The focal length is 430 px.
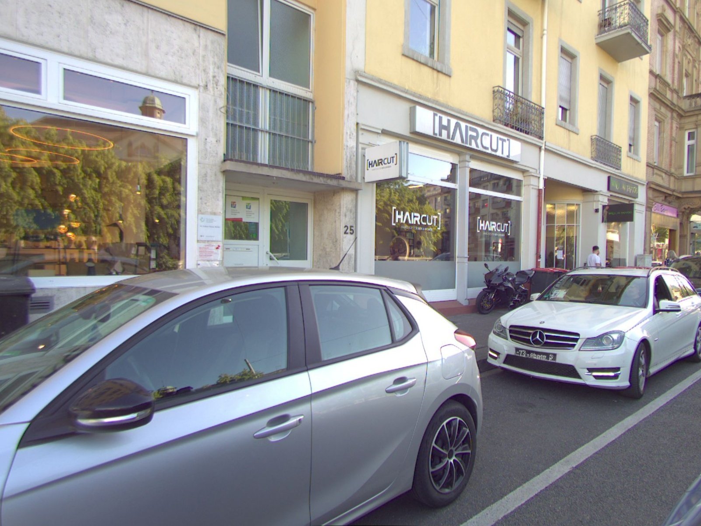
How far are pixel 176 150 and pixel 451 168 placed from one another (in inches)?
235

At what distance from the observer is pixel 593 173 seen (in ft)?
46.5

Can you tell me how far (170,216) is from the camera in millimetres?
7256

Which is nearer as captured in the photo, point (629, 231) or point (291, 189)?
point (291, 189)

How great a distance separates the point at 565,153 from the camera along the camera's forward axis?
1292cm

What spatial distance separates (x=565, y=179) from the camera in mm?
13218

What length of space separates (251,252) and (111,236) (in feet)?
16.8

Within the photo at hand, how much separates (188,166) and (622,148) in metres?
15.6

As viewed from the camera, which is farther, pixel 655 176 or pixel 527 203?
pixel 655 176

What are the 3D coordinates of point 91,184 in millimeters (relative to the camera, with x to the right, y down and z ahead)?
(-8710, -2535, 14938)

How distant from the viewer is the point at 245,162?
6.30 meters

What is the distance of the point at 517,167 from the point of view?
38.2ft

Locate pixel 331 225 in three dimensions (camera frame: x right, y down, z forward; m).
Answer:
(-0.35, -0.65, 7.94)

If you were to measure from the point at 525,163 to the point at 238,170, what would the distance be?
8.27 metres

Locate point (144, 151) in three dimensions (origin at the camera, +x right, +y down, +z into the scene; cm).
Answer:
(-395, -205, 847)

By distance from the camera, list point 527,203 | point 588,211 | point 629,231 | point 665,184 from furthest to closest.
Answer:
point 665,184
point 629,231
point 588,211
point 527,203

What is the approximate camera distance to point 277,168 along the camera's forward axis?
661 cm

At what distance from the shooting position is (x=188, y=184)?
19.9 feet

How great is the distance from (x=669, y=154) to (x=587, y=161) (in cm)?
889

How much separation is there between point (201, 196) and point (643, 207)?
59.2 feet

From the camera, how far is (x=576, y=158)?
43.9 feet

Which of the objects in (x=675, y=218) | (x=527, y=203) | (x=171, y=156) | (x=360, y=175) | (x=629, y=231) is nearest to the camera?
(x=171, y=156)

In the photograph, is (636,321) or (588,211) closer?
(636,321)
